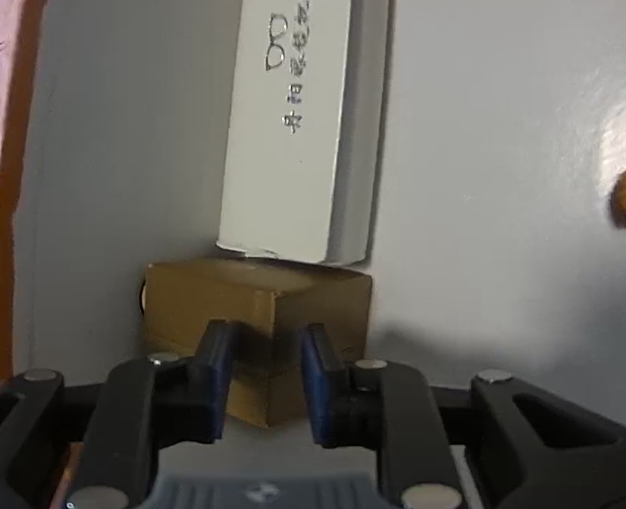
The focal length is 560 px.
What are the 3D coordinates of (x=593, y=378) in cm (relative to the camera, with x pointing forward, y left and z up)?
(17.0, -9.3, -4.2)

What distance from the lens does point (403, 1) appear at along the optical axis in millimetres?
202

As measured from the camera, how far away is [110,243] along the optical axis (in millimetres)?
194

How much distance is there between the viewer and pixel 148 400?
0.274ft

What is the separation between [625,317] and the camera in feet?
0.538

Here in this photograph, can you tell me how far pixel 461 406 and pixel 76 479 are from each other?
6.3 centimetres

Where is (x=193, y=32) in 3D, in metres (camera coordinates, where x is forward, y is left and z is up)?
(0.212, 0.047, 0.088)

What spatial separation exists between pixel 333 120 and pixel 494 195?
0.063 meters

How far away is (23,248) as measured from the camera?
0.546ft

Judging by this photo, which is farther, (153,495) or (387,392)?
(387,392)

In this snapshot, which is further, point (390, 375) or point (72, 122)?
point (72, 122)

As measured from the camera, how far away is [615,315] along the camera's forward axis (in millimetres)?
166

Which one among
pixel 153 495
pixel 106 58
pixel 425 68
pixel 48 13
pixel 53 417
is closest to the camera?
pixel 153 495

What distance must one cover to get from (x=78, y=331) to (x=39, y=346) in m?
0.016

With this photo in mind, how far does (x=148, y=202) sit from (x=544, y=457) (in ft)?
0.564

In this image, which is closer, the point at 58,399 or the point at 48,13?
the point at 58,399

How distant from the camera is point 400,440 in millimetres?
75

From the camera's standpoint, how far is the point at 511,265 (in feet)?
0.621

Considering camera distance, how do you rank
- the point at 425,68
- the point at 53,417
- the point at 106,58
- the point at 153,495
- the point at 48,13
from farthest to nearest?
the point at 425,68
the point at 106,58
the point at 48,13
the point at 53,417
the point at 153,495

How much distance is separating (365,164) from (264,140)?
0.138 feet

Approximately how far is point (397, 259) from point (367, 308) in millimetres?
22

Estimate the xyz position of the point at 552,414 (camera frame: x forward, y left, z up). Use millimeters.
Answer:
(83, -38, -26)

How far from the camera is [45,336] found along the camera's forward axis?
17.5 cm
